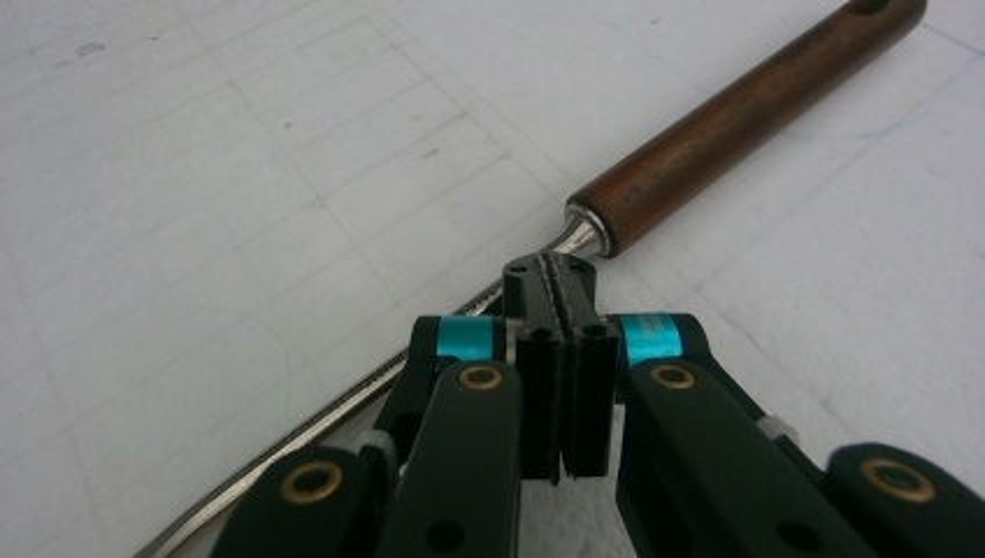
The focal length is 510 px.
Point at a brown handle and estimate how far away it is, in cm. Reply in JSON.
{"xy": [651, 182], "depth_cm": 11.5}
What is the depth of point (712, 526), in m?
0.049
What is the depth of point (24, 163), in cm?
14.4
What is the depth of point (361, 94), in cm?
15.1
